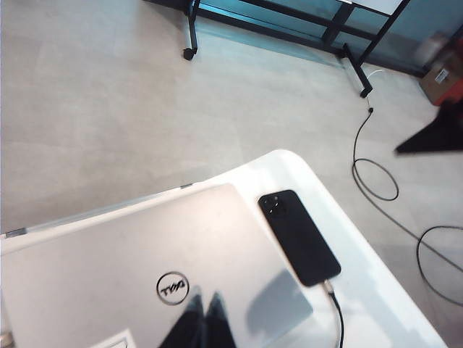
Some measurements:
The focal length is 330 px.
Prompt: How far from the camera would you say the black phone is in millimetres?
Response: 530 mm

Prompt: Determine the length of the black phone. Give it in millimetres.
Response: 162 mm

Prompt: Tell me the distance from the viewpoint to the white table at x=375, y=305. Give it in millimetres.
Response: 516 mm

